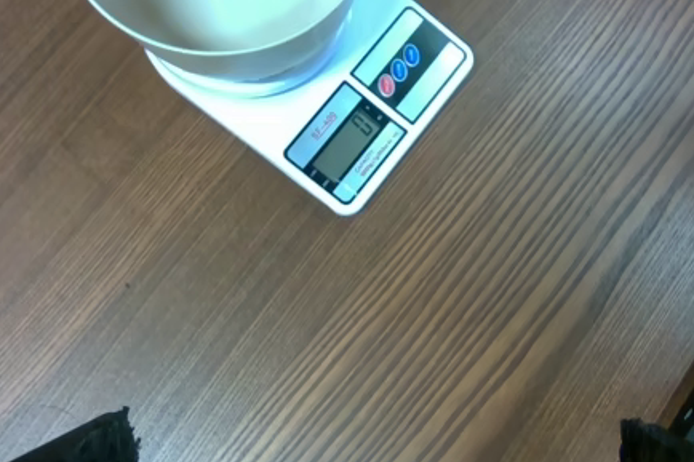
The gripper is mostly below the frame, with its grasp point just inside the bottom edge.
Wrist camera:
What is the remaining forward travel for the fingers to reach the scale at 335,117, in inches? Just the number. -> 11.1
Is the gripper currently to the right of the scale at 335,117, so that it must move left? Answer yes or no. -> Yes.
